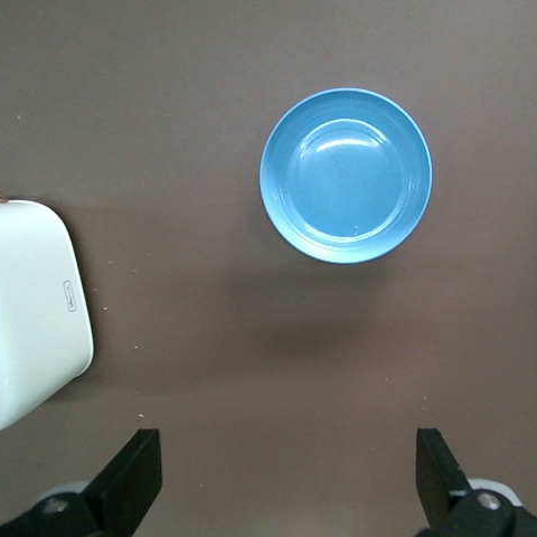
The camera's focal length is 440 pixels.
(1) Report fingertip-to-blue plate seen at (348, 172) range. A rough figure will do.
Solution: 40 cm
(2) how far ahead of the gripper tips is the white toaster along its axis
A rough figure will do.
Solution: 27 cm
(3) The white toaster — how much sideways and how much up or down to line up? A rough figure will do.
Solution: left by 29 cm, up by 2 cm
